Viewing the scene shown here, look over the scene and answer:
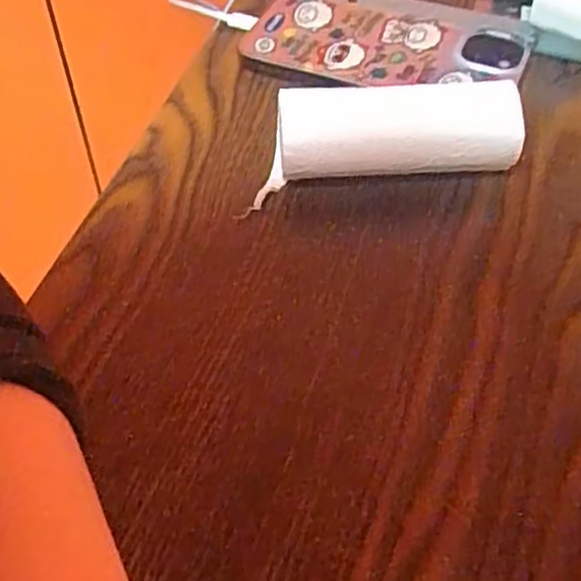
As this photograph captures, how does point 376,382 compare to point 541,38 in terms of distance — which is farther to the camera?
point 541,38

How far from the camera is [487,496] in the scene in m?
0.24

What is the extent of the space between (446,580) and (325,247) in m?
0.13

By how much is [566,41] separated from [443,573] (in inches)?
10.57

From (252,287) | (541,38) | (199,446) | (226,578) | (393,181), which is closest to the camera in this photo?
(226,578)

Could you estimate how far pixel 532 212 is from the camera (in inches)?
12.42

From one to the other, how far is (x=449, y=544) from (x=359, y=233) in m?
0.13

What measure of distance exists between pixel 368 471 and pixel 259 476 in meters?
0.04

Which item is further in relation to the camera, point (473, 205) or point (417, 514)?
point (473, 205)

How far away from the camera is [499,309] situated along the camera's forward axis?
0.923ft

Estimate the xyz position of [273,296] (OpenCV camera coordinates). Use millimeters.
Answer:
(-7, 2, 287)

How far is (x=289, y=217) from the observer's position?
1.027ft

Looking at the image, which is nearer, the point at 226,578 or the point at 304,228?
the point at 226,578

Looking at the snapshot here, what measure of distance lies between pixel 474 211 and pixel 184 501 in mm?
172

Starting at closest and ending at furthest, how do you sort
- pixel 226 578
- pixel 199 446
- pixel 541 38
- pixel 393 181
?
pixel 226 578
pixel 199 446
pixel 393 181
pixel 541 38

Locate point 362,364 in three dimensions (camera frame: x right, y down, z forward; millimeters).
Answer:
(27, 27, 270)

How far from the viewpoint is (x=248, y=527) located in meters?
0.24

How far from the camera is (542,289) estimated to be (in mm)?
289

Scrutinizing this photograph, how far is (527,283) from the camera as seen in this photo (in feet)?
0.95

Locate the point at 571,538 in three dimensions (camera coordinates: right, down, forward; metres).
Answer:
(0.088, 0.078, 0.232)

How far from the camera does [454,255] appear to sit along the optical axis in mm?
298

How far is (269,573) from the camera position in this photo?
22.6cm

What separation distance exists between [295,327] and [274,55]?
160 mm
